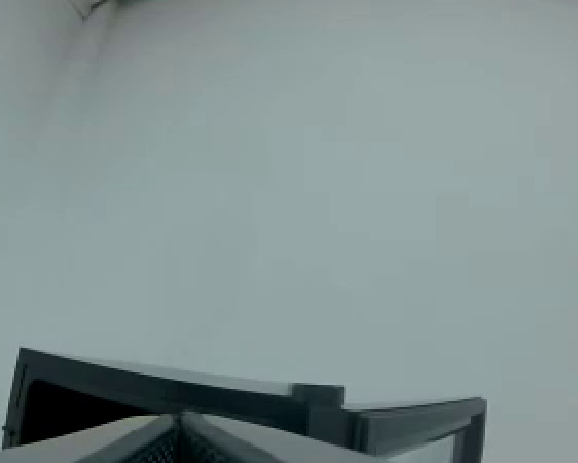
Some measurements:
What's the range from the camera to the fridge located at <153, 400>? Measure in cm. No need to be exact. 25 cm
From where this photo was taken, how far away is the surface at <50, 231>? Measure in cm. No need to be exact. 82 cm
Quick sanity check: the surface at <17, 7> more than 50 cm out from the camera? yep
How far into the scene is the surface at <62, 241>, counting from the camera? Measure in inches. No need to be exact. 32 in
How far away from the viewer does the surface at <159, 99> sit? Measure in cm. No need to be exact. 102 cm
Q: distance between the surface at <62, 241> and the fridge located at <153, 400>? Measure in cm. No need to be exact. 82 cm
